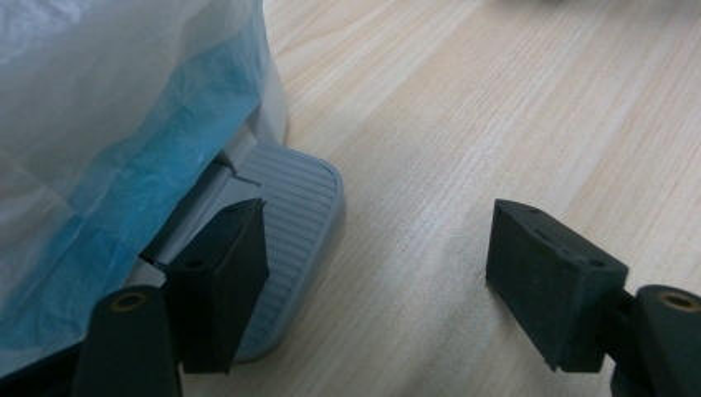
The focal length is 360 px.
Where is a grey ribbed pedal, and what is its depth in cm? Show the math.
Pixel: (300, 181)
Edge pixels: (288, 325), (290, 150)
Apparent size = √((290 − 288)² + (325 − 150)²) = 175 px
Actual size ≈ 6.0 cm
Depth = focal length × actual size / apparent size = 360 × 6.0 / 175 = 12.3 cm
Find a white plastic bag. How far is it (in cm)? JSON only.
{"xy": [133, 75], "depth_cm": 6.6}
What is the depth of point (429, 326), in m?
0.105
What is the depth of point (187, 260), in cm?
6.8
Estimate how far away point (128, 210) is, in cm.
8.4
